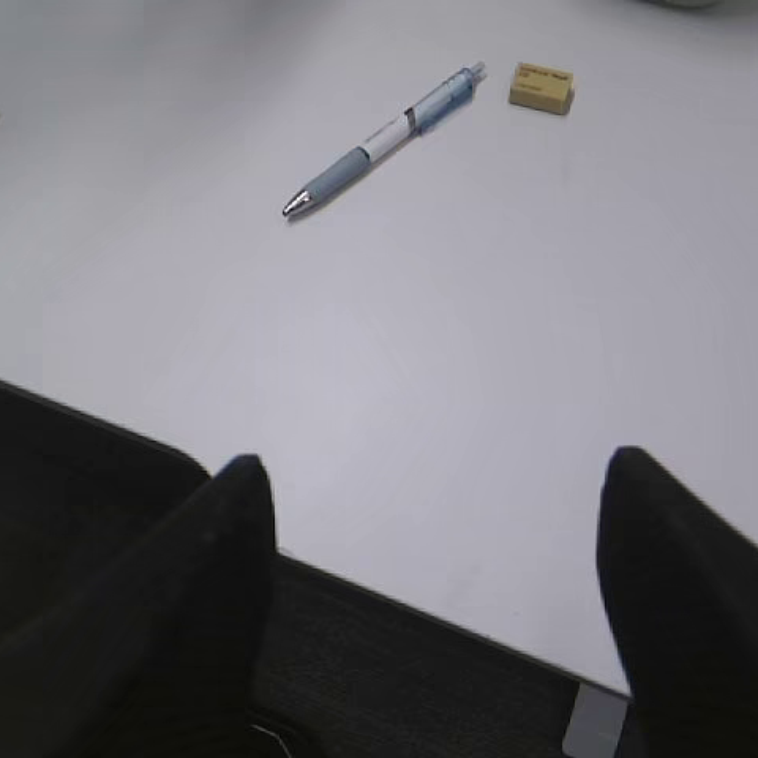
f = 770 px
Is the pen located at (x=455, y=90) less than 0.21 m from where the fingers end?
no
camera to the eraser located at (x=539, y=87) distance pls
0.424 m
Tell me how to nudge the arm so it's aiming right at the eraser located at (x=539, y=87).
0.059 m to the right and 0.028 m up
